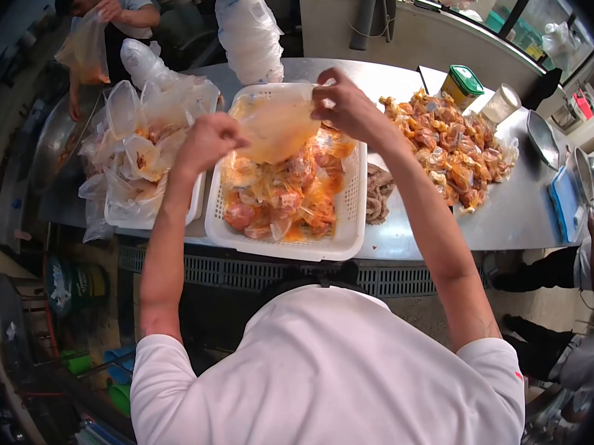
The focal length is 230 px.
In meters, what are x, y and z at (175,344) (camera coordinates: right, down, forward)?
(-0.155, 0.157, 0.236)

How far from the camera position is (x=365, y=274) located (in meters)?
1.44

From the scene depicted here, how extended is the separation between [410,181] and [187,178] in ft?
0.98

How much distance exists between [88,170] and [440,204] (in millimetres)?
1088

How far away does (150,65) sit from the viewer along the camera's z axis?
52.8 centimetres

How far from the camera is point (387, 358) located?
0.705 feet

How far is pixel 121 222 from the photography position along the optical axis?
50.4 cm

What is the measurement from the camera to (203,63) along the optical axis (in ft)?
5.08

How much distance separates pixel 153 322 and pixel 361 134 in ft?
1.25

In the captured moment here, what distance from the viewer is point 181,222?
12.35 inches

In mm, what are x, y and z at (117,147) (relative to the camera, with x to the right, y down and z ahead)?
(-529, -224, 501)

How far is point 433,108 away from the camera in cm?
57.0

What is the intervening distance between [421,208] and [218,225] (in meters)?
0.41

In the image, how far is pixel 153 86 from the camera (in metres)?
0.48

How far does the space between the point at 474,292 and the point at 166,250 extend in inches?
16.98

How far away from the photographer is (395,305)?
1429 mm

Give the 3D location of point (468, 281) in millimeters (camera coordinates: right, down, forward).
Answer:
(236, 81, 245)

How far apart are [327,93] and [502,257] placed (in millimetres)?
1943
